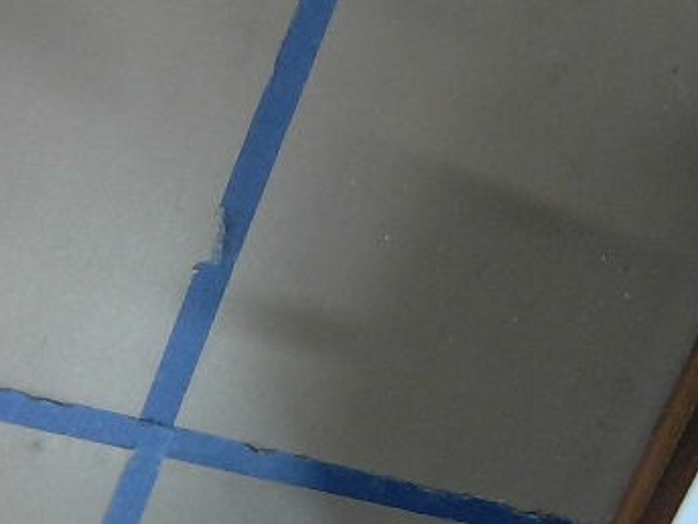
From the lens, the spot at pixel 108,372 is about 262 millimetres away.
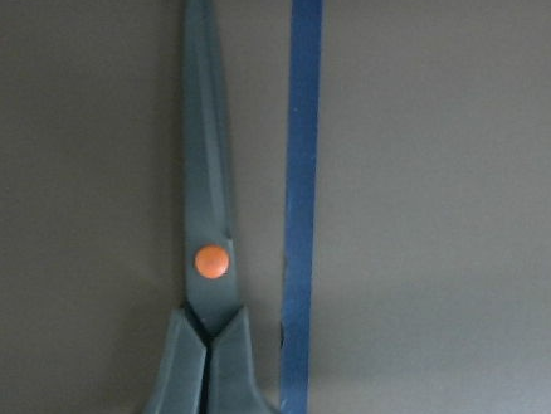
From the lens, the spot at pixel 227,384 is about 177 millimetres away.
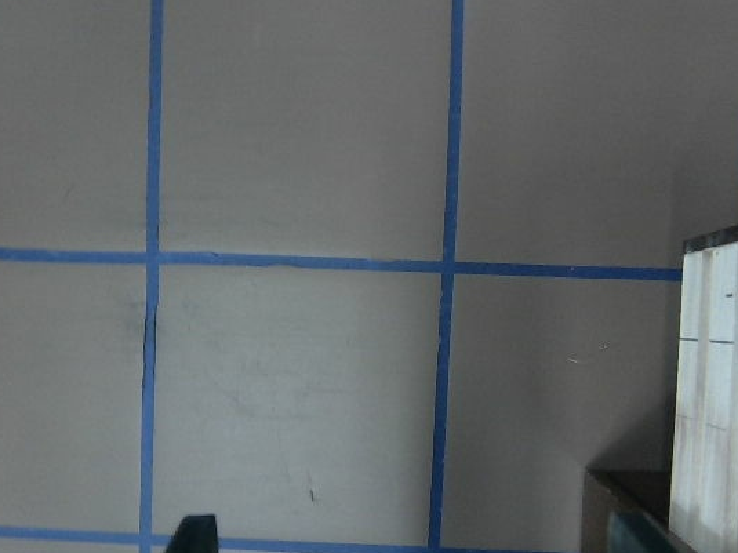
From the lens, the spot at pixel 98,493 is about 525 millimetres away.
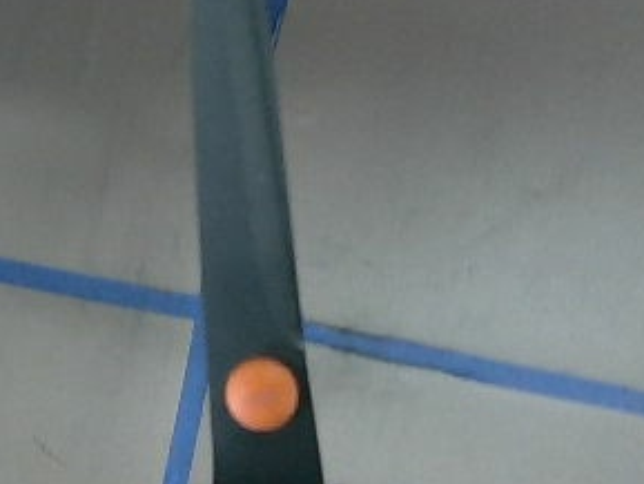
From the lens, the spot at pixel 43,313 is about 399 millimetres away.
